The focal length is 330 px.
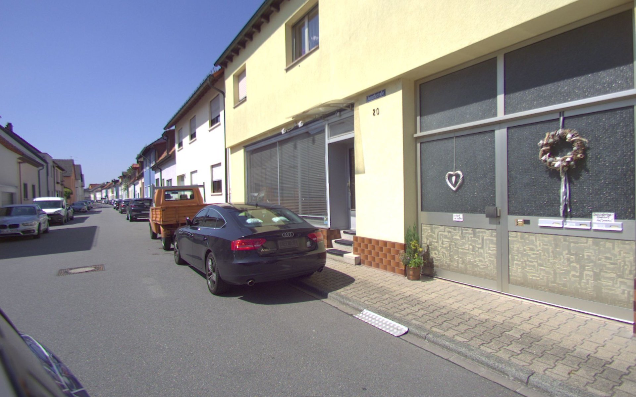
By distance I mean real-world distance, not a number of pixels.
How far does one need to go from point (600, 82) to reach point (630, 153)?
0.84 metres

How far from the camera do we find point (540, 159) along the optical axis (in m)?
4.10

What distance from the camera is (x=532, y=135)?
4108 mm

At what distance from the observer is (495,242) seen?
181 inches

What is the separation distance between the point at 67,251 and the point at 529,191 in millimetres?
11727

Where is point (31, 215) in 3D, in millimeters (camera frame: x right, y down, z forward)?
(-12191, 774, 14318)

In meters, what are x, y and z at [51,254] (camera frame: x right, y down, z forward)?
(-7.45, 1.59, 9.40)

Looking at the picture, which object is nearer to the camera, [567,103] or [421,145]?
[567,103]

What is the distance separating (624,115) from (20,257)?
1286 cm

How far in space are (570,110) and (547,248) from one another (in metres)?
1.60

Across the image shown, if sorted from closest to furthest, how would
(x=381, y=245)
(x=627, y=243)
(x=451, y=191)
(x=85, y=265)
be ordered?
(x=627, y=243)
(x=451, y=191)
(x=381, y=245)
(x=85, y=265)

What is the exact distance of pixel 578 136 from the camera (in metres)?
3.66

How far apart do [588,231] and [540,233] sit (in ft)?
1.62

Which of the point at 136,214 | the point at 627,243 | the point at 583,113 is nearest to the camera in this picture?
the point at 627,243

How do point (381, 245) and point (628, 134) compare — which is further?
point (381, 245)

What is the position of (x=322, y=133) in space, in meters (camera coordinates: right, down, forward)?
(0.23, -1.48, 7.88)

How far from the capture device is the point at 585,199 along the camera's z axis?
3725mm

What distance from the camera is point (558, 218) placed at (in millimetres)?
3932

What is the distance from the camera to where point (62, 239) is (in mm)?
13683

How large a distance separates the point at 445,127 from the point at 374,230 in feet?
7.18

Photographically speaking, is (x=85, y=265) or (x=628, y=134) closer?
(x=628, y=134)

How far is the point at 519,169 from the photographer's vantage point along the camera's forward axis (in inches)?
169

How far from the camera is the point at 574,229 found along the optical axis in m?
3.80
